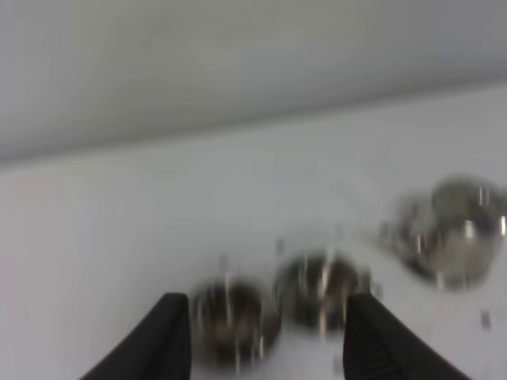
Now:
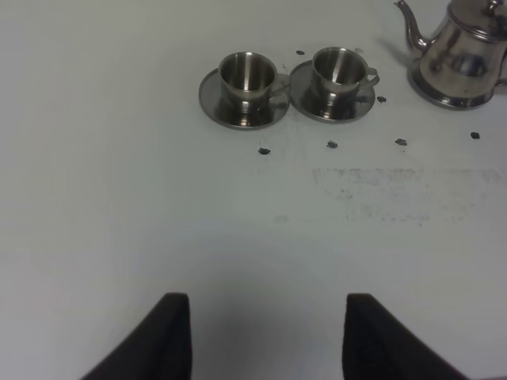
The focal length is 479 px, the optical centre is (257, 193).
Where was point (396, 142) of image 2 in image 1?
hidden
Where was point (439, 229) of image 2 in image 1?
out of view
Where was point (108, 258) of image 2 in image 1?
out of view
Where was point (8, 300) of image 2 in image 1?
out of view
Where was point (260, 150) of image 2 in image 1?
out of view
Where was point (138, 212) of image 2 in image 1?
out of view
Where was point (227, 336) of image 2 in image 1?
out of view
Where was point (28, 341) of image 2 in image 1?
out of view
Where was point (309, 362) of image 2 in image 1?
out of view
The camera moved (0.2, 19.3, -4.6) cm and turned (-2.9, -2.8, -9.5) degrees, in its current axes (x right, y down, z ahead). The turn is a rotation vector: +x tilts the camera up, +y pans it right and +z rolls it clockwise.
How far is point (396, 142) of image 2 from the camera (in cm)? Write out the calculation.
Same point in image 1: hidden, so can't triangulate
Depth ≈ 44.9 cm
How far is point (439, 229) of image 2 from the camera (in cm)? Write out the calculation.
Same point in image 1: out of view, so can't triangulate
Depth ≈ 39.2 cm
